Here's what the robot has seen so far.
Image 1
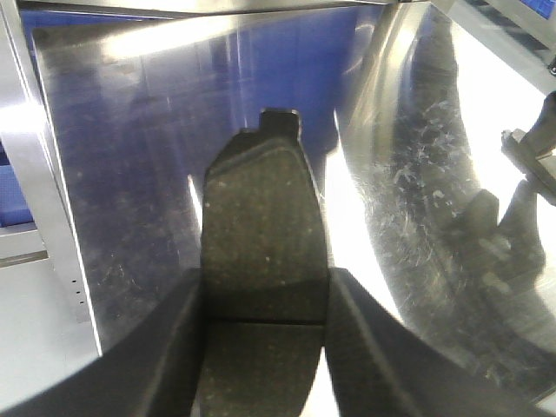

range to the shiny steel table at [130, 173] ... 38.2 cm.
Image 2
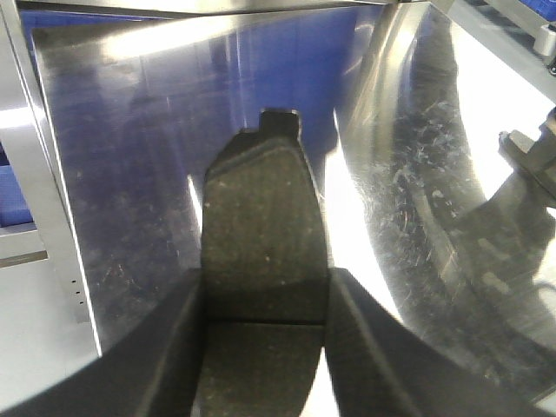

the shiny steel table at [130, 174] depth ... 38.1 cm.
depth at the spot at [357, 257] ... 36.0 cm.
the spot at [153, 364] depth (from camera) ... 7.5 cm.
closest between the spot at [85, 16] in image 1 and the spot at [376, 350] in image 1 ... The spot at [376, 350] in image 1.
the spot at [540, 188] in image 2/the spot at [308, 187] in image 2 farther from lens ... The spot at [540, 188] in image 2.
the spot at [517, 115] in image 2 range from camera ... 54.5 cm.
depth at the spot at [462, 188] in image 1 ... 44.0 cm.
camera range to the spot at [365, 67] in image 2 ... 56.4 cm.
